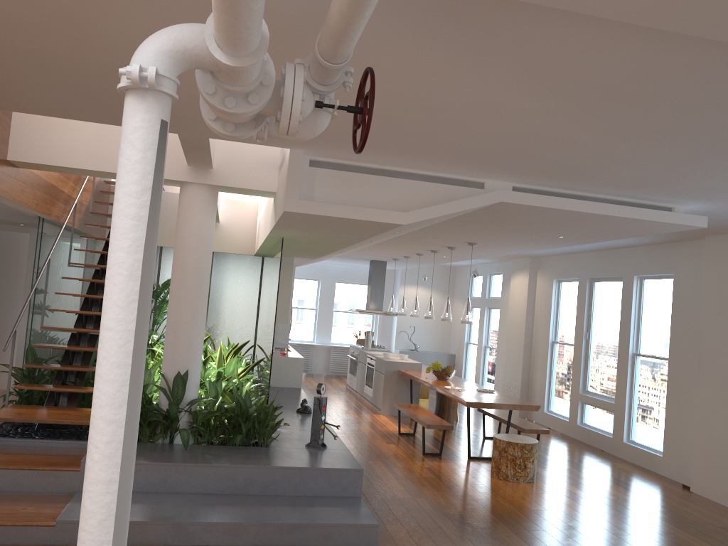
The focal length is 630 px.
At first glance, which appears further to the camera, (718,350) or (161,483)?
(718,350)

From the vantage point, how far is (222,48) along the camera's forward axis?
143 centimetres

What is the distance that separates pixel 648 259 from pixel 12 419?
7088mm

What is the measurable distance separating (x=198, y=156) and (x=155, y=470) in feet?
7.88

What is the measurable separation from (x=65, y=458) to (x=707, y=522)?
5442mm

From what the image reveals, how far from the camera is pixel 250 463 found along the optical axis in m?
4.84

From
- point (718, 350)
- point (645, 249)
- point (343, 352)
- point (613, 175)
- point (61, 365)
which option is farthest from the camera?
point (343, 352)

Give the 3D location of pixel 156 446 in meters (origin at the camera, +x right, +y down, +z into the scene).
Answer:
(-1.69, 1.41, 5.11)

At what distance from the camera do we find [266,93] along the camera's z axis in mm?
1727

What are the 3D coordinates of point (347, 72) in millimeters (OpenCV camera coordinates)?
(-56, -674, 2116)

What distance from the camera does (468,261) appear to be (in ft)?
41.4

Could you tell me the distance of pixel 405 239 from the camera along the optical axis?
7.91 metres

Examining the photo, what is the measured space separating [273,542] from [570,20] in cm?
363

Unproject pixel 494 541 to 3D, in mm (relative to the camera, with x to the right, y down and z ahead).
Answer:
(967, 1988, 4671)

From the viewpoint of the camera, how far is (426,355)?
1393cm

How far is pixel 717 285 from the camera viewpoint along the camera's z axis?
6.55 metres

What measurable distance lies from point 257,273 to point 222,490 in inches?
210

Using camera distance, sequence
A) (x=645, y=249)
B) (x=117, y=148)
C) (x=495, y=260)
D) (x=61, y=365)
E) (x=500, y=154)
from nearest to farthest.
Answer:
(x=500, y=154)
(x=117, y=148)
(x=61, y=365)
(x=645, y=249)
(x=495, y=260)

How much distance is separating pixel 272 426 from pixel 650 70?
4.09m

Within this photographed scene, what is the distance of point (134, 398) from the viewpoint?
59.7 inches

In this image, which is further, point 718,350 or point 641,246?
point 641,246

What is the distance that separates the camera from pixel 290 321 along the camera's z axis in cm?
1170

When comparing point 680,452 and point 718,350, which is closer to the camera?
point 718,350
